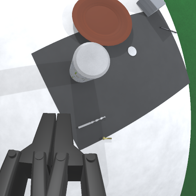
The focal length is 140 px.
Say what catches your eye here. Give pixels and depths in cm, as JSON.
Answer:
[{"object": "can", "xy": [89, 62], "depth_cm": 18.1}, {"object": "block", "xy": [150, 6], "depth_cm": 30.6}, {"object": "coin", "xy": [131, 51], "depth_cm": 33.8}, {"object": "bolt", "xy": [106, 138], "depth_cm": 33.3}, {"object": "plate", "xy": [102, 21], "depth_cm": 31.2}]

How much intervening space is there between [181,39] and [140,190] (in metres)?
0.782

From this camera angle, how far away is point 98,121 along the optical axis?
33.0 centimetres

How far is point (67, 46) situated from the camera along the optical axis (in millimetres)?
299

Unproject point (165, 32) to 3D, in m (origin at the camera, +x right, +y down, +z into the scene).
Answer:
(0.224, -0.201, 0.367)

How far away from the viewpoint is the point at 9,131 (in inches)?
10.95

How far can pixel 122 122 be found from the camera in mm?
346

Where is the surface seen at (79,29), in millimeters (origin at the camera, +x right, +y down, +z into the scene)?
(-39, -160, 288)

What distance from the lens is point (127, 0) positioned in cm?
33.0

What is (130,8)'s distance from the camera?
33.4 cm

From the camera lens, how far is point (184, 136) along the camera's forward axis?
415 mm

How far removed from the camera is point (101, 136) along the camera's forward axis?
33.5cm
